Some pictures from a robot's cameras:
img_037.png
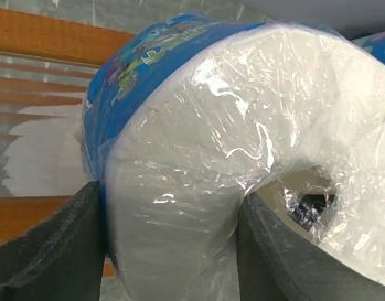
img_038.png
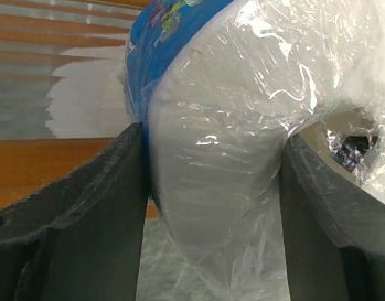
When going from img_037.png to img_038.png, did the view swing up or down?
down
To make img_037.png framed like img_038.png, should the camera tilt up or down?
down
